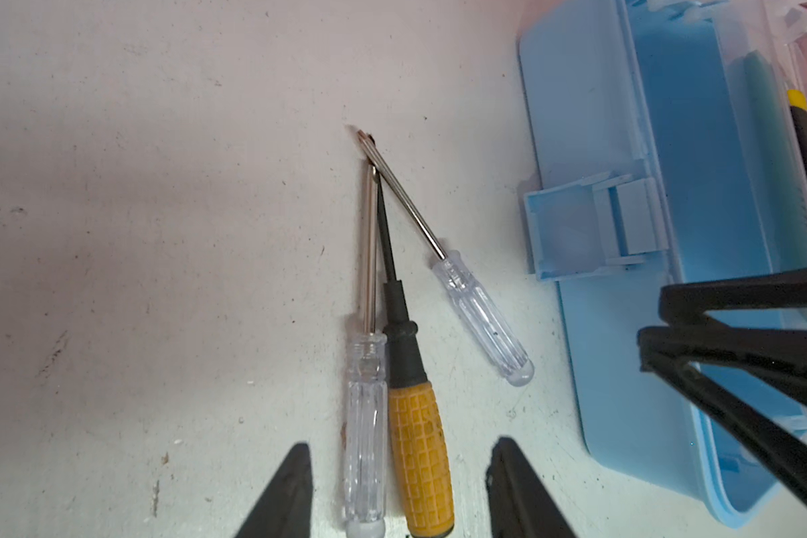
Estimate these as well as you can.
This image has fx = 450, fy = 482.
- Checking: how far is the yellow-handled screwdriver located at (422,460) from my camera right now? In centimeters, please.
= 18.1
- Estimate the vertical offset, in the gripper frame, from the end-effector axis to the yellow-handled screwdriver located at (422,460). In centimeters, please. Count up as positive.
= -7.6
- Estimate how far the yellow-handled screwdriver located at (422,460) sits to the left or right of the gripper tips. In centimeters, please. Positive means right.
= 1.1
